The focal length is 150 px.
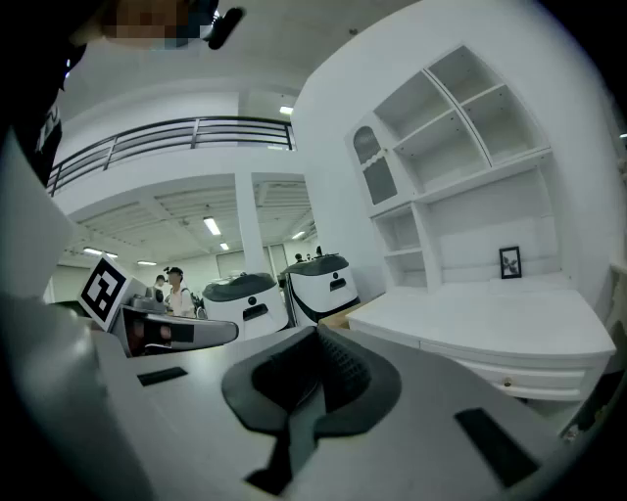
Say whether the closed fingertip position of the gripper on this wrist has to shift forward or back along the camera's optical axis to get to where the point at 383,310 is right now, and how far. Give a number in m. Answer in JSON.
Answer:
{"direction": "forward", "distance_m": 0.593}

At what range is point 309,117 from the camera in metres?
1.915

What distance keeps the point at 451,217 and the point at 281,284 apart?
150.2cm

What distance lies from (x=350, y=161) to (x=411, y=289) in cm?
133.7

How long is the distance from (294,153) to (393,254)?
2.341m

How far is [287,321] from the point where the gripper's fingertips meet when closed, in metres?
1.085

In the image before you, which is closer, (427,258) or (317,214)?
(427,258)

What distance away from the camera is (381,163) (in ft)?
2.637

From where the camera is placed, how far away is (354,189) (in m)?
1.434

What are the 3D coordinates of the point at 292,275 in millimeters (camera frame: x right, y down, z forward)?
(-205, 198, 1269)

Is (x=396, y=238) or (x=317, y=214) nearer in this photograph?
(x=396, y=238)

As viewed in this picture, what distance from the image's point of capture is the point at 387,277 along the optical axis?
0.963 m

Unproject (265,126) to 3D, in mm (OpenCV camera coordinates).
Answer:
(-964, -2424, 2286)

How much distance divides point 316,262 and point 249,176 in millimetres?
1621

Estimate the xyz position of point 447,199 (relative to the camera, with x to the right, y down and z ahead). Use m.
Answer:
(0.817, -0.334, 0.724)

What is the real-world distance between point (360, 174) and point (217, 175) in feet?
6.119

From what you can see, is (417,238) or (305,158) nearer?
(417,238)

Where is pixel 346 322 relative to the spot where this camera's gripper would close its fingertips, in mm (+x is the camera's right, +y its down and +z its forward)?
(195, 385, 768)

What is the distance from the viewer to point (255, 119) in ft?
7.143

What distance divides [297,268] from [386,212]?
0.816 meters

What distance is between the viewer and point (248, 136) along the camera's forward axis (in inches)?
83.60

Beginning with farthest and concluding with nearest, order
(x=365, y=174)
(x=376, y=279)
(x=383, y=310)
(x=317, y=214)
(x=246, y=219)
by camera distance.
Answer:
(x=317, y=214) → (x=246, y=219) → (x=376, y=279) → (x=365, y=174) → (x=383, y=310)

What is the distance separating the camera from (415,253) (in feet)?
3.219

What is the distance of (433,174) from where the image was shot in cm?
75.5

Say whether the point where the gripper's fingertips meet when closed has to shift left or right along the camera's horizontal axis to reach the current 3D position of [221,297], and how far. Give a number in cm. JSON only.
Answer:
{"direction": "left", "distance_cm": 58.3}

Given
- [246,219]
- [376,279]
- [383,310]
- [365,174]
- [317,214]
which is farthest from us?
[317,214]

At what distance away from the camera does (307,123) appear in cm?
199.8
